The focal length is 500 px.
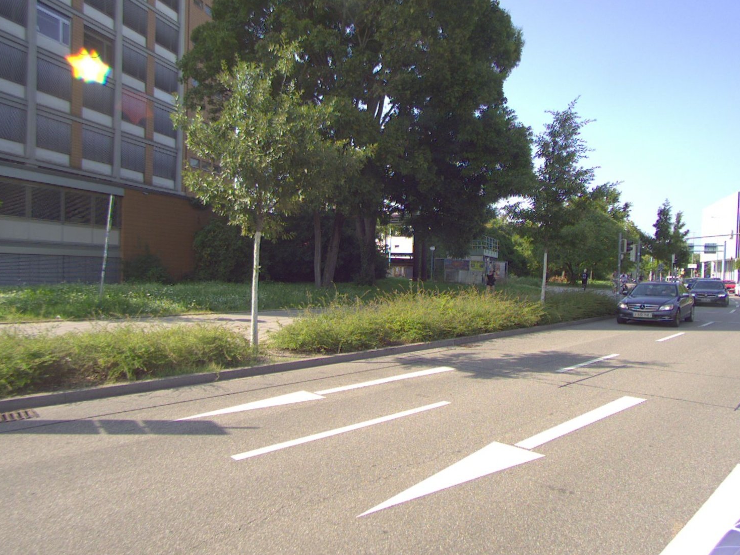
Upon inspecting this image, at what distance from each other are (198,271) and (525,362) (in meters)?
22.2

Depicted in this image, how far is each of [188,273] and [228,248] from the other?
2665mm

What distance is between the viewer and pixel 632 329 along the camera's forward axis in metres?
14.8

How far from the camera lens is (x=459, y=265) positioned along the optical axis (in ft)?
109

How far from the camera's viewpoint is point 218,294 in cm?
1734

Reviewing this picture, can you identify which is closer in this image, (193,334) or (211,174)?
(193,334)

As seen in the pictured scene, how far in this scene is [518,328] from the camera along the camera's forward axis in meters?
13.8

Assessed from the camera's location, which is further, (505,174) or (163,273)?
(163,273)

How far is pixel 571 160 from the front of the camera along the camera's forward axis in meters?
17.5

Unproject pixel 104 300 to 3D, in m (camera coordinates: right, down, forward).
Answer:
(-7.00, 0.58, 12.86)

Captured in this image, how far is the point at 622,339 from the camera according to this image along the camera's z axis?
12.3 metres

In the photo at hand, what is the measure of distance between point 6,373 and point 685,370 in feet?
32.2

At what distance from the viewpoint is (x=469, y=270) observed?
34.4m

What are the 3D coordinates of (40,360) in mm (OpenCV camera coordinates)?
(-4051, 985, 5952)

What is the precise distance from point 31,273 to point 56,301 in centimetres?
929

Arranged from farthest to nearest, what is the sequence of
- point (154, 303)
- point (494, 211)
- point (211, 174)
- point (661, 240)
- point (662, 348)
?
point (661, 240) > point (494, 211) > point (154, 303) > point (662, 348) > point (211, 174)

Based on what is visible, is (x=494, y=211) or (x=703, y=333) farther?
(x=494, y=211)

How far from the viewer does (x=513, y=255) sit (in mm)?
59241

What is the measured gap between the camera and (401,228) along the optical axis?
1257 inches

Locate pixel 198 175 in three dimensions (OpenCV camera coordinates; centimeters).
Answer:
(-301, -173, 864)

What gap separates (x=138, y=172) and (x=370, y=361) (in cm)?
3806

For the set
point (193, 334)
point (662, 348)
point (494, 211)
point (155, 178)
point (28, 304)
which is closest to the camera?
point (193, 334)

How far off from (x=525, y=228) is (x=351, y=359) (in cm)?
1002
